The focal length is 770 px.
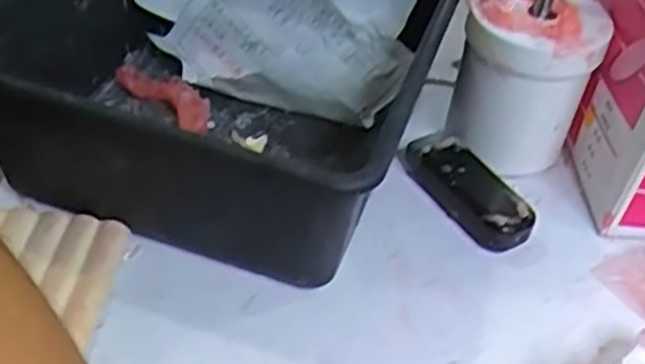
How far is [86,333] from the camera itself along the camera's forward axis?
0.25 m

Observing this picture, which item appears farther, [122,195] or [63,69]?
[63,69]

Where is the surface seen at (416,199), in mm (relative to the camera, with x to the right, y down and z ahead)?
(38, 7, 317)

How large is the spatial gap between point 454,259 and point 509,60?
0.08 meters

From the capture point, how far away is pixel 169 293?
0.895 feet

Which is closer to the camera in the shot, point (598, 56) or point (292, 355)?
point (292, 355)

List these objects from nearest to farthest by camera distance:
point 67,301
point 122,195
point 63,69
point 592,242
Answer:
point 67,301, point 122,195, point 592,242, point 63,69

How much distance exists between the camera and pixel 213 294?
0.27 metres

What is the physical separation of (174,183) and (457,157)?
0.12 m

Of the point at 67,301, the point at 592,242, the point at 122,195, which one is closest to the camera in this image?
the point at 67,301

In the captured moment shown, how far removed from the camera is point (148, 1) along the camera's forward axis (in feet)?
1.21

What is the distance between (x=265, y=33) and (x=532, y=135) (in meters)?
0.13

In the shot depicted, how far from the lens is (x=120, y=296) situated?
27.1 cm

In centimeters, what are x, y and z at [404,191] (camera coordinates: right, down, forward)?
(3.4, 0.4, 31.8)

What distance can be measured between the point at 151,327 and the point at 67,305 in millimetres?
28

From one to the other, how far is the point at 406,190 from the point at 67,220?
134 millimetres

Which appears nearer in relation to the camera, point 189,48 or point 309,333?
point 309,333

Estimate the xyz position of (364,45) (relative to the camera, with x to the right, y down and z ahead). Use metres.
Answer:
(0.019, -0.061, 0.347)

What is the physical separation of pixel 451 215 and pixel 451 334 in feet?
0.19

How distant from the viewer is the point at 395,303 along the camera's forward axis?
11.07 inches

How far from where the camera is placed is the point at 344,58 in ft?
1.16

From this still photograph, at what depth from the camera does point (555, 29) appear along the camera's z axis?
30.2 centimetres

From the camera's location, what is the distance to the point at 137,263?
0.28m
